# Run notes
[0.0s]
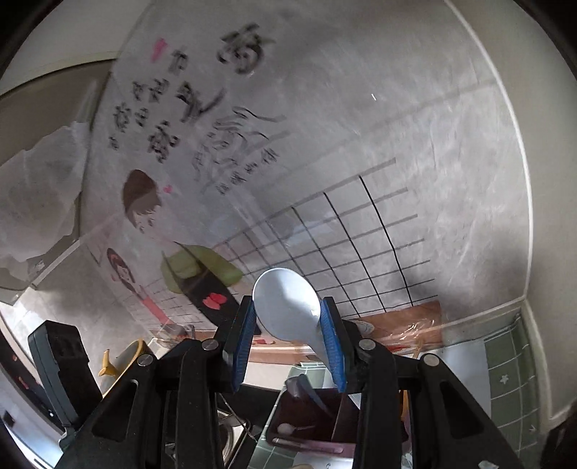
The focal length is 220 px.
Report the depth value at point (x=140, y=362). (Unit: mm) 61
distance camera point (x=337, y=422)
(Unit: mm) 201
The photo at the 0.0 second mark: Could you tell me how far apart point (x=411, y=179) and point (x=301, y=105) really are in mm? 125
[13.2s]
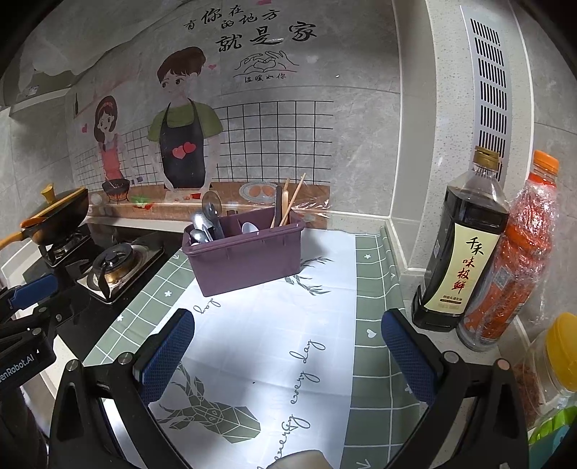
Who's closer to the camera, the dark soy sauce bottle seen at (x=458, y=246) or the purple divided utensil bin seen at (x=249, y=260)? dark soy sauce bottle
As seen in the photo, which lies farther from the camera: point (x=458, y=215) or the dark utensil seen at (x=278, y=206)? dark utensil seen at (x=278, y=206)
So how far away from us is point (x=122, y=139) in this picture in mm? 539
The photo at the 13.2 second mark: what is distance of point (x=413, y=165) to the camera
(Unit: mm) 320
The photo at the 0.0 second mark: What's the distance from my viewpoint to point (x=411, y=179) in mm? 181
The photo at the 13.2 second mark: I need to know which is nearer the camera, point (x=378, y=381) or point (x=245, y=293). point (x=378, y=381)
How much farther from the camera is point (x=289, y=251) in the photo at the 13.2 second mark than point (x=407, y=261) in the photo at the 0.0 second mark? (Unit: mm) 147
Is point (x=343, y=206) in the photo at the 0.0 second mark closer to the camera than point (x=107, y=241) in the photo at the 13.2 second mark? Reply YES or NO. YES
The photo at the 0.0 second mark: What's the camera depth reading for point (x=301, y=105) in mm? 178
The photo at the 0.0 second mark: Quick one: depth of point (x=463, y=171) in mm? 153
